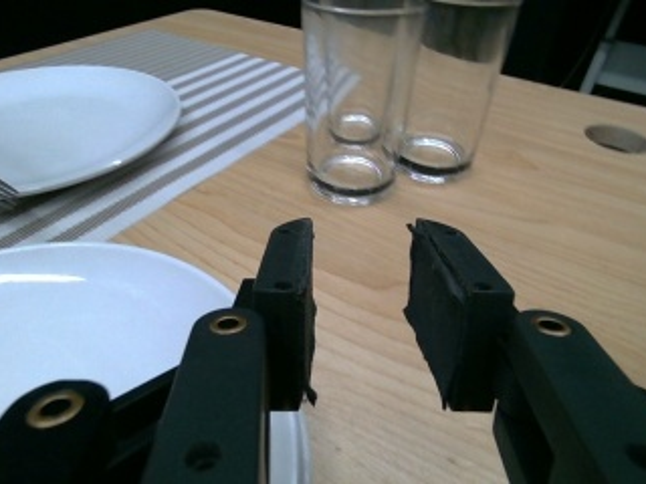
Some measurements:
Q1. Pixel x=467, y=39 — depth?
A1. 23.2 cm.

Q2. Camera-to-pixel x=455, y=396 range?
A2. 8.1 cm.

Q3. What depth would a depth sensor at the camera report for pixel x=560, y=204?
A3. 27.7 cm.

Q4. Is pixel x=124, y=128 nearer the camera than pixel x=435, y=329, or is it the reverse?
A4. Pixel x=435, y=329.

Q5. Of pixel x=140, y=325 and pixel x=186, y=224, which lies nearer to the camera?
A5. Pixel x=140, y=325.

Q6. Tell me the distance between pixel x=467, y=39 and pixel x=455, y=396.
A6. 21.0 cm.

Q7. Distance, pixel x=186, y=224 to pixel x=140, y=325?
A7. 7.9 cm.

